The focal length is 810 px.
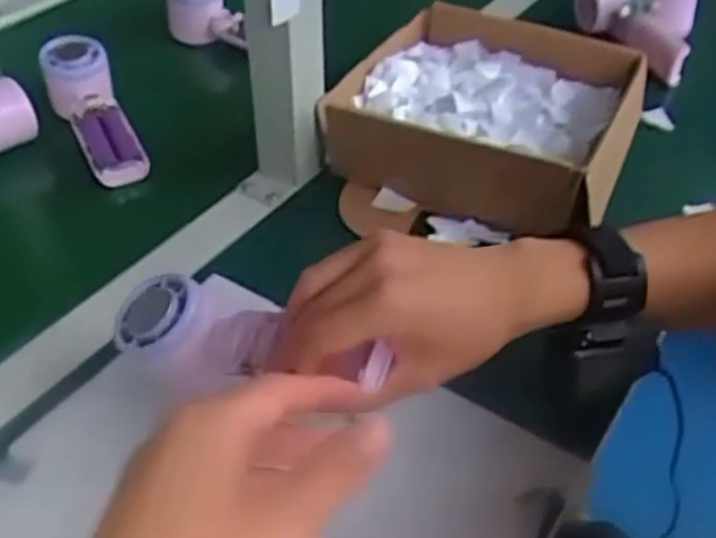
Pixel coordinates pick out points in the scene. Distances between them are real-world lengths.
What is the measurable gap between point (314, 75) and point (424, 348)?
2.065 ft

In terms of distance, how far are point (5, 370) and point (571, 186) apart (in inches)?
15.83

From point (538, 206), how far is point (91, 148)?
0.358 metres

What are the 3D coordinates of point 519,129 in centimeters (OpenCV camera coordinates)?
(13.6, -11.7, 67.7)

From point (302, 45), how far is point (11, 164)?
1.075 feet

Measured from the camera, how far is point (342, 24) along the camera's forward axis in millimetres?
1118

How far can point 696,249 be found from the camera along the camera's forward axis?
0.450 meters

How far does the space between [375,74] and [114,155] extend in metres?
0.229

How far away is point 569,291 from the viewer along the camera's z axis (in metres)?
0.422

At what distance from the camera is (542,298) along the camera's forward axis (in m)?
0.417

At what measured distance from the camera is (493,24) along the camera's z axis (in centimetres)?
77.0

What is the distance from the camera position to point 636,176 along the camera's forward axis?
0.744 meters

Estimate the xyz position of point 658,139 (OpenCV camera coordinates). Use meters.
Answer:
(0.285, -0.122, 0.760)

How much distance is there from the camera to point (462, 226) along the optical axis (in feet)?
2.056

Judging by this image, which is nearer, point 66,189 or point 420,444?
point 420,444

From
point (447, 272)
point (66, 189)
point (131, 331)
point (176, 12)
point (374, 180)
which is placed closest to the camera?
point (447, 272)

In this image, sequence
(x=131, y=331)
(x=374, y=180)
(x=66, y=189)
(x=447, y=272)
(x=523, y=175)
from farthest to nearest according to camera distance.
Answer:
1. (x=66, y=189)
2. (x=374, y=180)
3. (x=523, y=175)
4. (x=131, y=331)
5. (x=447, y=272)

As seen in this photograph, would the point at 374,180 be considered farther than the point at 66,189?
No

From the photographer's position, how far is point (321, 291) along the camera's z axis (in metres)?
0.410

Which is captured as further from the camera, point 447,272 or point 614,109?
point 614,109

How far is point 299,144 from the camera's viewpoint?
75.8 cm

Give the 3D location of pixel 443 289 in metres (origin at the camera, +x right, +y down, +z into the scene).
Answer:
(0.043, 0.010, 0.399)

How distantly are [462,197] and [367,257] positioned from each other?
232mm
